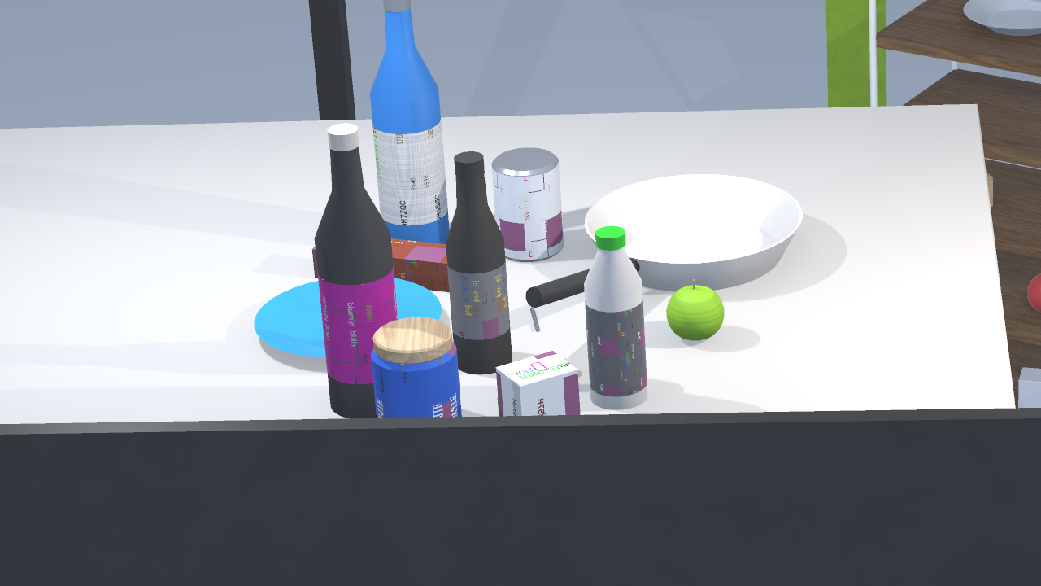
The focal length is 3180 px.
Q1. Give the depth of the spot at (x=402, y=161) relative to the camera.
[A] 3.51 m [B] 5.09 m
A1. [A] 3.51 m

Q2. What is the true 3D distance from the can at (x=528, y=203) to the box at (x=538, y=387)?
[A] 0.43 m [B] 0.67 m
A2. [A] 0.43 m

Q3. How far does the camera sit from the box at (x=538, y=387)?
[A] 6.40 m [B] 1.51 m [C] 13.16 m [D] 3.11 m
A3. [D] 3.11 m

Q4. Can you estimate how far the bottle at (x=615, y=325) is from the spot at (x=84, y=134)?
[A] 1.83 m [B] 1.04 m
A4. [B] 1.04 m

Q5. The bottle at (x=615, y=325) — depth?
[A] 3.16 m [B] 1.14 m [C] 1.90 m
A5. [A] 3.16 m

